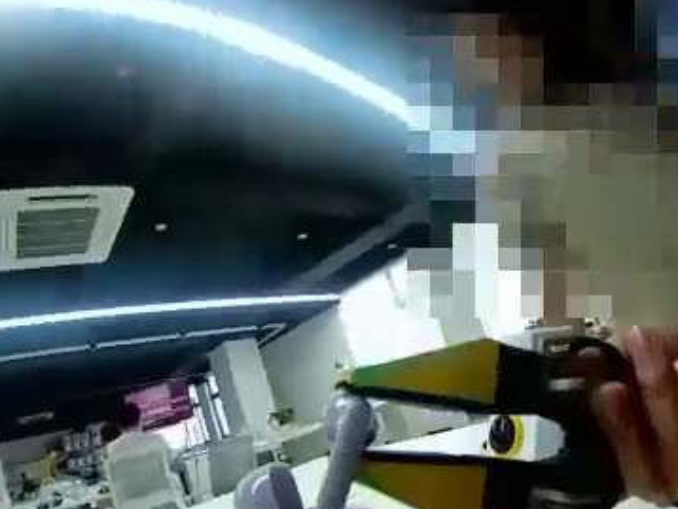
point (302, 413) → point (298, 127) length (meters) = 4.49
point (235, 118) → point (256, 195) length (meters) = 0.93
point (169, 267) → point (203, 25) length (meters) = 2.63
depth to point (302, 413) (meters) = 5.72
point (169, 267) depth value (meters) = 3.62
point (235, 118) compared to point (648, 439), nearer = point (648, 439)
